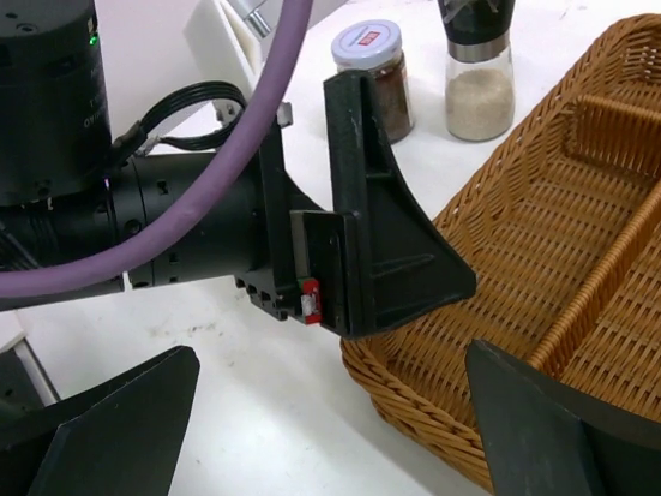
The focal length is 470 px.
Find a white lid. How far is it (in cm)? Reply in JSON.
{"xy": [366, 45], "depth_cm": 39.9}
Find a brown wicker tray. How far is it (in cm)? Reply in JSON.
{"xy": [590, 225], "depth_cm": 34.6}
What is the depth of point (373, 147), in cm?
17.9
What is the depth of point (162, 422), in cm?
12.1
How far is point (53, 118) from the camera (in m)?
0.130
